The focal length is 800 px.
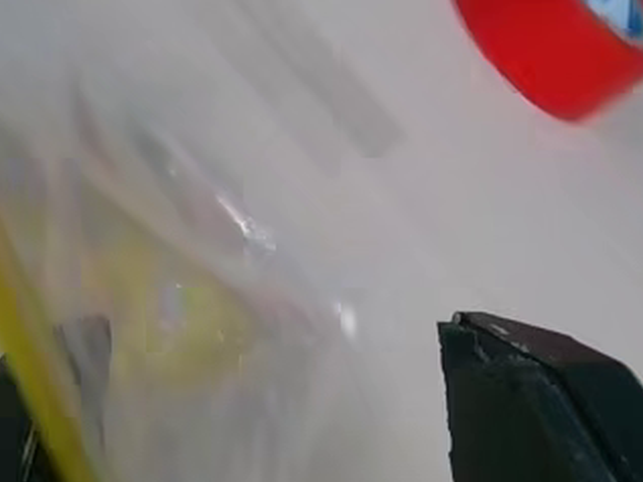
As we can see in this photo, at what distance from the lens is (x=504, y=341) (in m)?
0.09

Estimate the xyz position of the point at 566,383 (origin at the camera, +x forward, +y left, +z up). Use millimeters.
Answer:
(76, -22, -13)

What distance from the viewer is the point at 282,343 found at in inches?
8.02

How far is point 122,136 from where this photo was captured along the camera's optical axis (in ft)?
0.67

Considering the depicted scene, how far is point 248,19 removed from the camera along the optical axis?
10.77 inches

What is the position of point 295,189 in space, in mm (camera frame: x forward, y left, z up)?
(243, 8, 15)

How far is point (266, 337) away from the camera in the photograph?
201mm

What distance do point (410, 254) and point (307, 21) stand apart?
9.9 cm

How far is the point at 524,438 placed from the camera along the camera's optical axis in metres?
0.08

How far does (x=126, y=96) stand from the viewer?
21.4 cm

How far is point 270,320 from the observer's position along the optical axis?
0.20 meters

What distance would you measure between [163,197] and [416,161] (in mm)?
123

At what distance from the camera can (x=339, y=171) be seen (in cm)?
26.4

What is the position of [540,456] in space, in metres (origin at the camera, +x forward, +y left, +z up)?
(0.073, -0.019, -0.019)
